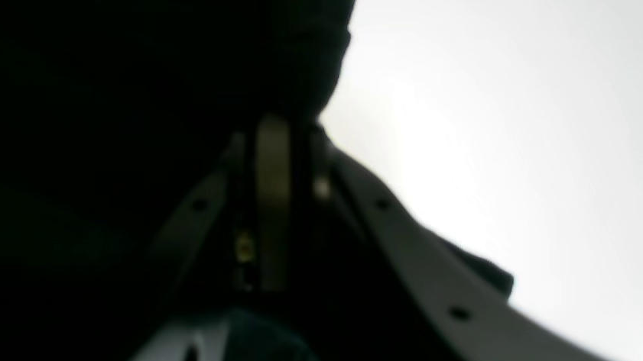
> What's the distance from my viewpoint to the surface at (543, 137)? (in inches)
8 inches from the camera.
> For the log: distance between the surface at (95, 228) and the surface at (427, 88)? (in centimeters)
Just about 14 centimeters.
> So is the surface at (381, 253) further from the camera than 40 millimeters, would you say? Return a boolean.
True
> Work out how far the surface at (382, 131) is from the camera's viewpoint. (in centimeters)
The depth is 19 centimeters.
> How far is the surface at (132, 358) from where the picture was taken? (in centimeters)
The surface at (132, 358) sits about 5 centimeters away.
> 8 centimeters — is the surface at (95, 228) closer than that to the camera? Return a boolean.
False
